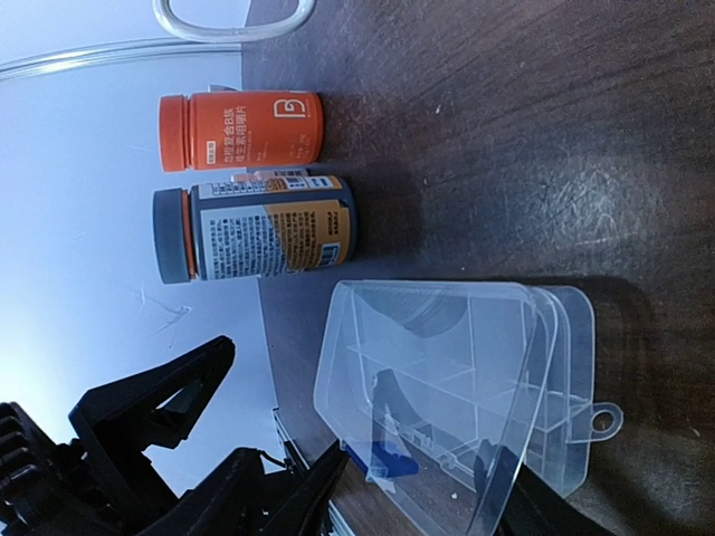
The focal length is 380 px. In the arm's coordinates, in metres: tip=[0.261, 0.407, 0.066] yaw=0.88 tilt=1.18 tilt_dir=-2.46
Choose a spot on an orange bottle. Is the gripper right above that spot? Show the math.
Orange bottle: pixel (227, 128)
Where the gripper would land: (502, 420)
Gap right in the image ≈ -0.167 m
Gap up in the image ≈ 0.109 m
Image right, in the arm's axes = (cos(yaw), sin(yaw)) = (cos(0.88), sin(0.88)) = (0.637, 0.771)
Image up, in the arm's axes = (-sin(yaw), cos(yaw)) = (-0.771, 0.637)
Move = gap right * image right + gap up * image up = -0.167 * (0.637, 0.771) + 0.109 * (-0.771, 0.637) = (-0.190, -0.059) m
New position = tip + move = (0.261, 0.407) + (-0.190, -0.059) = (0.071, 0.348) m
Distance to move = sqrt((-0.190)^2 + (-0.059)^2) = 0.199 m
Lined up (within 0.02 m)? 0.199 >= 0.02, so no
